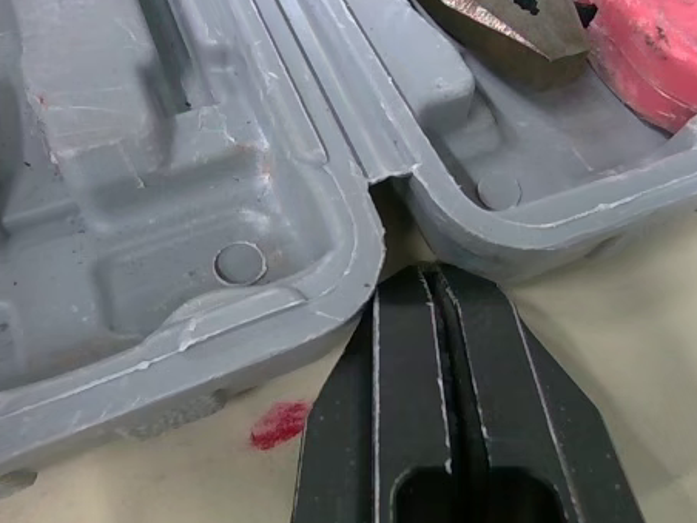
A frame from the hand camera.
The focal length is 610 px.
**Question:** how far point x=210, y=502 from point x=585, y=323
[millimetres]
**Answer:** 66

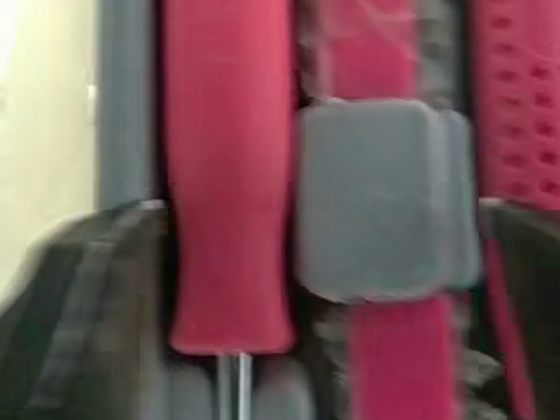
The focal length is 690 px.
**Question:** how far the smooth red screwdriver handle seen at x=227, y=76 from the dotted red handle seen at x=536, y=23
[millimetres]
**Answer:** 50

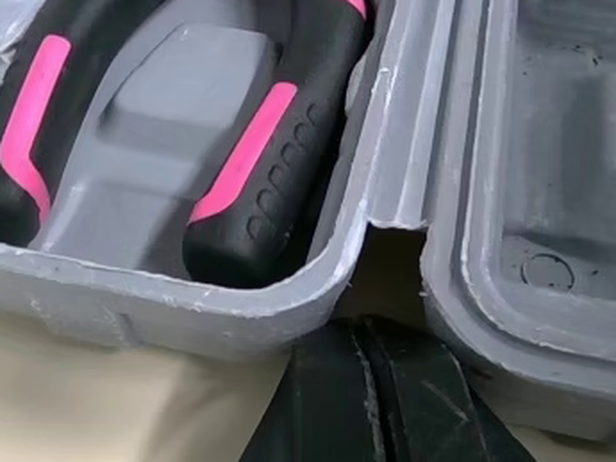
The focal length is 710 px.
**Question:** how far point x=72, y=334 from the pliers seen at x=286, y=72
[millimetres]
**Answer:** 50

